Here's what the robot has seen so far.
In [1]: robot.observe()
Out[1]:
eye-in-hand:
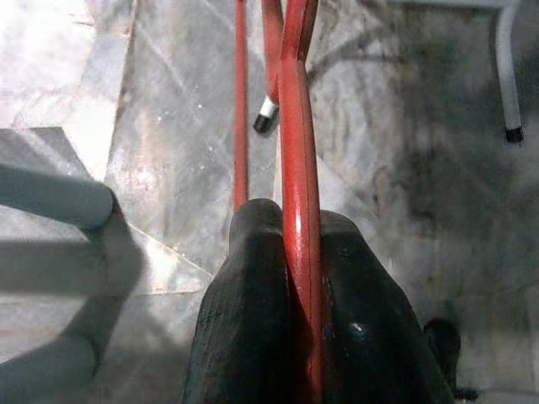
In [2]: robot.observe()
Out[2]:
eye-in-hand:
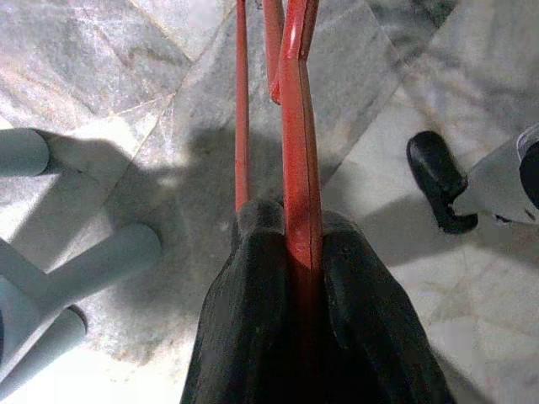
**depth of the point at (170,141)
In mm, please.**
618

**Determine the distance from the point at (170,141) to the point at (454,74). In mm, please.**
526

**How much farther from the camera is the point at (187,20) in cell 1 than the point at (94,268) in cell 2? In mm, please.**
210

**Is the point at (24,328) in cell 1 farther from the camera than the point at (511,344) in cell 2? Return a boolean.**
False

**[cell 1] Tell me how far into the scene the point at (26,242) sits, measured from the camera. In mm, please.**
592

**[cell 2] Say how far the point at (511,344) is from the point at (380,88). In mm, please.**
567

